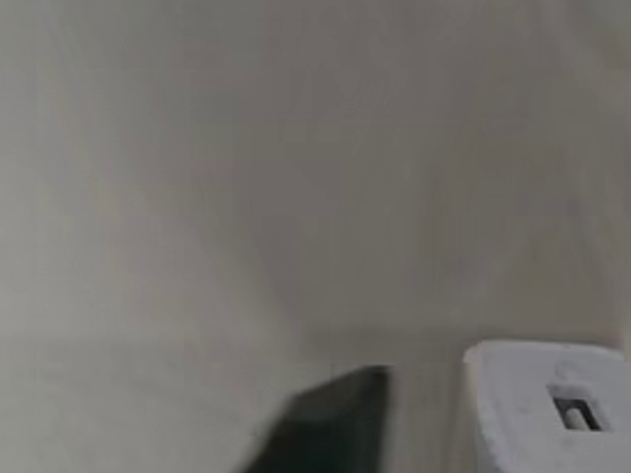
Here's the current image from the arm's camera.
> How far away does the point at x=12, y=118 sit from the point where this was shot, in inches? No need to be exact.
4 inches
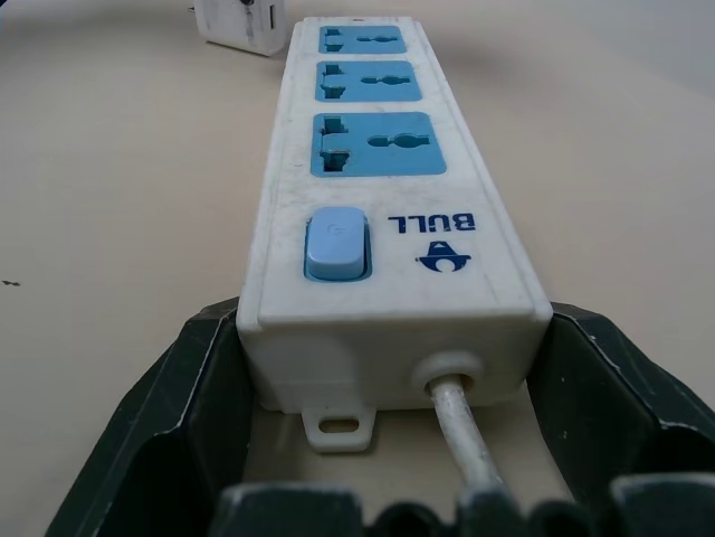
> How far away does the point at x=236, y=319 sit from the point where this was shot, in inches? No need to be exact.
3 inches
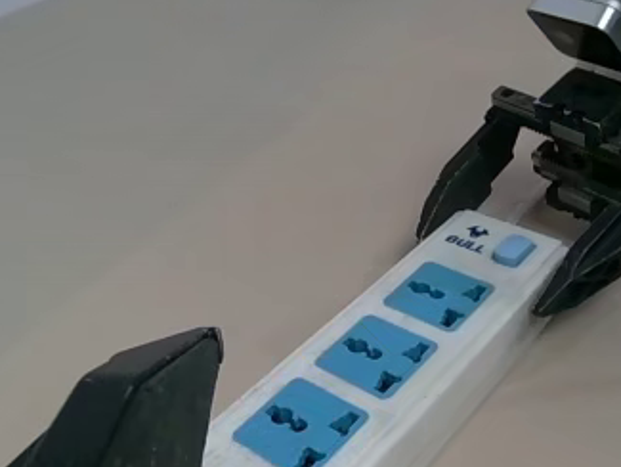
> How far away does the point at x=524, y=410 sit from the point where this was shot, in inches? No need to be exact.
12 inches
